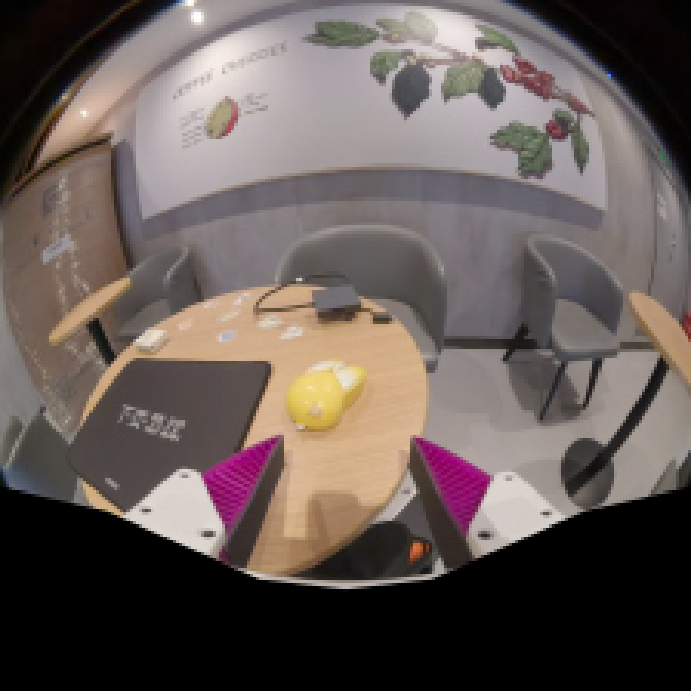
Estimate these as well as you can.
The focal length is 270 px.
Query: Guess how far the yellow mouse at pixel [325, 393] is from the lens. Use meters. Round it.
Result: ~0.27 m
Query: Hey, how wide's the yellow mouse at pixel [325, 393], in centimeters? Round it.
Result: ~6 cm
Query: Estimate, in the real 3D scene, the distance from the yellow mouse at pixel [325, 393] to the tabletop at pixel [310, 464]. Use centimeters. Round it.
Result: ~7 cm
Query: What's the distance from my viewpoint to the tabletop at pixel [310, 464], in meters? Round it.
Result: ~0.24 m
